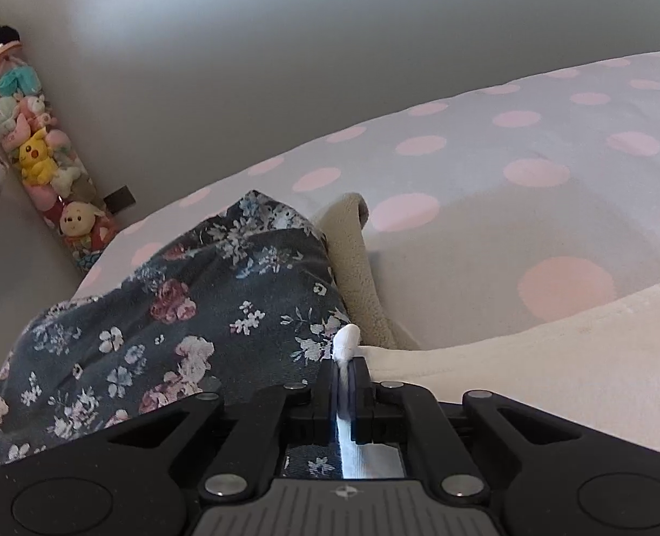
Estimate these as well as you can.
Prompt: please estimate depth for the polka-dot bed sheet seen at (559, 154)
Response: I'd estimate 38.3 cm.

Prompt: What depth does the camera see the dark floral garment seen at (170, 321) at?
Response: I'd say 19.7 cm.

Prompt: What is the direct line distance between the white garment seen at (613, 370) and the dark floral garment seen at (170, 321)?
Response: I get 24.2 cm.

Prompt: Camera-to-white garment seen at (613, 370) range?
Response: It's about 17.8 cm away.

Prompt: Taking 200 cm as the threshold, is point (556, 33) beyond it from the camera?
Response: no

